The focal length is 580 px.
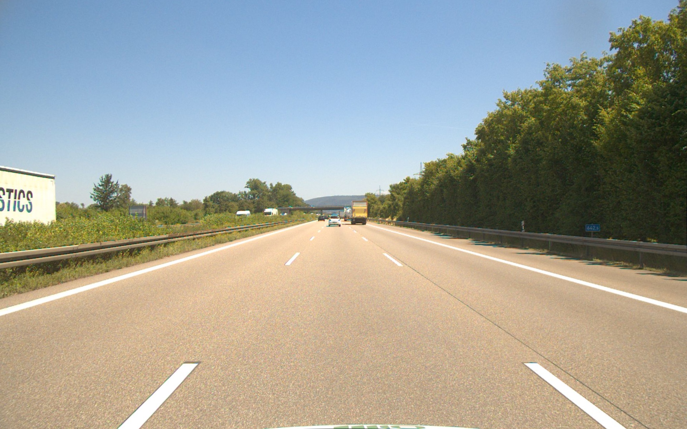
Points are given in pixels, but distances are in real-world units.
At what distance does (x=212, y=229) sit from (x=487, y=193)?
2449cm

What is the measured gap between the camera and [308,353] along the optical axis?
6395 mm

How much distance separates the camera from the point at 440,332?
7.64 metres

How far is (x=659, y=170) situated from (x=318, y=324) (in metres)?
19.1

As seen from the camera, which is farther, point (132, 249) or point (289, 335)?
point (132, 249)

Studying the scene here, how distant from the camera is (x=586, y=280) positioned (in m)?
14.3

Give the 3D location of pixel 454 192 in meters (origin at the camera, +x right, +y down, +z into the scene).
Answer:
(10.93, -1.85, 59.64)

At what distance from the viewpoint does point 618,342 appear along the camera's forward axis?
7173 mm

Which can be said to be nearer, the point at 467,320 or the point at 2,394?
the point at 2,394

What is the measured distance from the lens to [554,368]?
19.5 feet

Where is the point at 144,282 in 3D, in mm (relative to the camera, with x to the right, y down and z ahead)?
(-4651, 1544, 13145)

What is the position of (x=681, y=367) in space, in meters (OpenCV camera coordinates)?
(3.41, 1.53, 5.92)

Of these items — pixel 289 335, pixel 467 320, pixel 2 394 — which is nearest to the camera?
pixel 2 394

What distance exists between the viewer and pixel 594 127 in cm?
2581

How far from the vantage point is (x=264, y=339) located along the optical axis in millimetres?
7162

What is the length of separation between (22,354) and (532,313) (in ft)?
23.3

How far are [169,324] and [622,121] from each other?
893 inches

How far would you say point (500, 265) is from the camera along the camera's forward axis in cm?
1833

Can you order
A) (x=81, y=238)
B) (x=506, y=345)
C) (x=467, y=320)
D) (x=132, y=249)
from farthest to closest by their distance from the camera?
(x=132, y=249), (x=81, y=238), (x=467, y=320), (x=506, y=345)

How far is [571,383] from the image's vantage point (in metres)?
5.37

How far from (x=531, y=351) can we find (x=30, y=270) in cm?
1026

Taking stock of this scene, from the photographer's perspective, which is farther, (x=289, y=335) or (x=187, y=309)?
(x=187, y=309)

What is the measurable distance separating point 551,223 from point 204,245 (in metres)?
19.3
